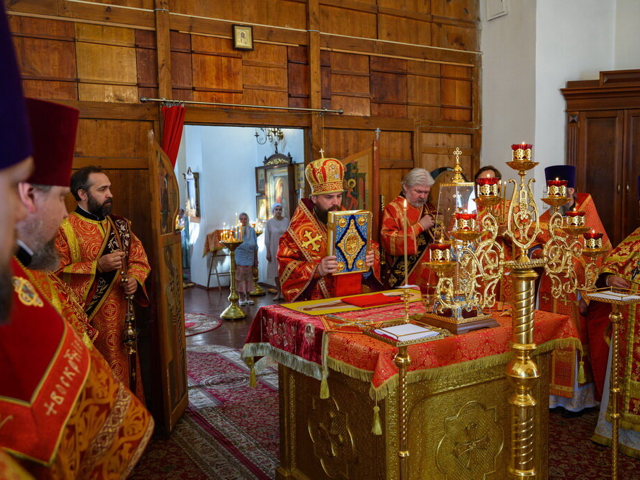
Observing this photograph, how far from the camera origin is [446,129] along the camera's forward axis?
6681mm

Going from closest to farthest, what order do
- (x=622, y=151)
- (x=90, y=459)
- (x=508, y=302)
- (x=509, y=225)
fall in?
(x=90, y=459), (x=509, y=225), (x=508, y=302), (x=622, y=151)

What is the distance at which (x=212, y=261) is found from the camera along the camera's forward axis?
11248 mm

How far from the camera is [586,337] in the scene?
4387 mm

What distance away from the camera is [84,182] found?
3925mm

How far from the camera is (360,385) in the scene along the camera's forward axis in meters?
2.59

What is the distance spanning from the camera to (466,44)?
22.3 feet

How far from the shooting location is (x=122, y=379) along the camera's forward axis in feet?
12.9

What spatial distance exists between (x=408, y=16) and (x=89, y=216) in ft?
14.0

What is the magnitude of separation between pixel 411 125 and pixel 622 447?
3.95 metres

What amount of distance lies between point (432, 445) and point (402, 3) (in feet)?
17.0

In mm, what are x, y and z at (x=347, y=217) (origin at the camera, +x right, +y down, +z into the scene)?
(171, -138, 3428)

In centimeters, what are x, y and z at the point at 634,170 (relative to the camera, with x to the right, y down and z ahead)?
(345, -77, 608)

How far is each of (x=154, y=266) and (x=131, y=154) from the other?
1.09m

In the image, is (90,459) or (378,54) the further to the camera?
(378,54)

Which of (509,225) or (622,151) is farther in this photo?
(622,151)

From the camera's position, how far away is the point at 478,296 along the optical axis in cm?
304

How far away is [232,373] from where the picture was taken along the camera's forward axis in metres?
5.77

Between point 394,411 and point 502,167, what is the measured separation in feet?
16.0

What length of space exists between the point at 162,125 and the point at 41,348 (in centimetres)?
414

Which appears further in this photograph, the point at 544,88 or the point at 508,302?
the point at 544,88

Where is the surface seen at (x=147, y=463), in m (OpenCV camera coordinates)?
(-1.14, 1.48, 3.75)

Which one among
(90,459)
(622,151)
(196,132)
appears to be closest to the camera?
(90,459)
